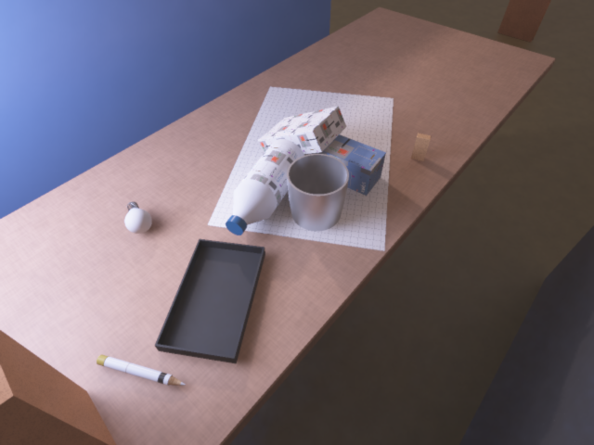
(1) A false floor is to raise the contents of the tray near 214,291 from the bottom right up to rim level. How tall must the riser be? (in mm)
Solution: 15
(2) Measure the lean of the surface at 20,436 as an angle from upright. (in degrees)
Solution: 0
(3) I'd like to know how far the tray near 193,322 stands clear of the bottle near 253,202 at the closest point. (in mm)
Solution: 12
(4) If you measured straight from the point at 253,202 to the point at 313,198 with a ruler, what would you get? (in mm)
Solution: 91
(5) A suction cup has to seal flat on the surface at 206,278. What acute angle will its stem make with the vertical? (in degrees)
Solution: 0
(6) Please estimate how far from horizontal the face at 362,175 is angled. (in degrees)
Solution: 90
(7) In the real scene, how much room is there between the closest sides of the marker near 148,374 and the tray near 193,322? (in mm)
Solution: 24
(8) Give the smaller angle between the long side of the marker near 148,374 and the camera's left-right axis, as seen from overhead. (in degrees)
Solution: 15
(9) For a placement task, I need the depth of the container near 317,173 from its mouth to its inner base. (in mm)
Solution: 80
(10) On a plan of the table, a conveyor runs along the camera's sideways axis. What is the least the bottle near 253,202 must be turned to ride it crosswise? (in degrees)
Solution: 26
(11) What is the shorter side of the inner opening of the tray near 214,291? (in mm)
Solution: 96
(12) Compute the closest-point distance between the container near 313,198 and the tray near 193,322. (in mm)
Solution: 72
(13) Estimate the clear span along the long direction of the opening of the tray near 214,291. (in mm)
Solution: 162
